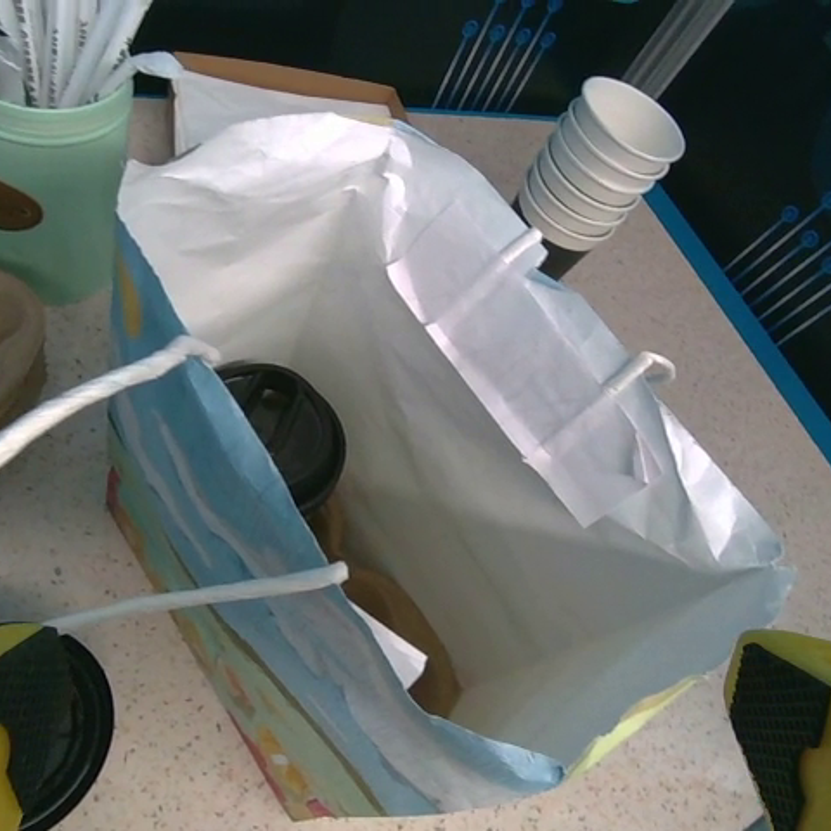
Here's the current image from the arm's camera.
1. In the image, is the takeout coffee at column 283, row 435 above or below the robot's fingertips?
Above.
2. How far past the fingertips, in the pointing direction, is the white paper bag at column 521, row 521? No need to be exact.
About 17 cm.
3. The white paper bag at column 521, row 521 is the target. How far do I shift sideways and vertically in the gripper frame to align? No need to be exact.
Right by 6 cm / down by 10 cm.
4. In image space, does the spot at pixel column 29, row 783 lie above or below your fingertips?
Below.
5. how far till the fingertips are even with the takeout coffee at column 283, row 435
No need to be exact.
About 21 cm.
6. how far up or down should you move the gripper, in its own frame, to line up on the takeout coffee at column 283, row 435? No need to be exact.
Down by 8 cm.
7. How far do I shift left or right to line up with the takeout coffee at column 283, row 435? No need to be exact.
Left by 5 cm.
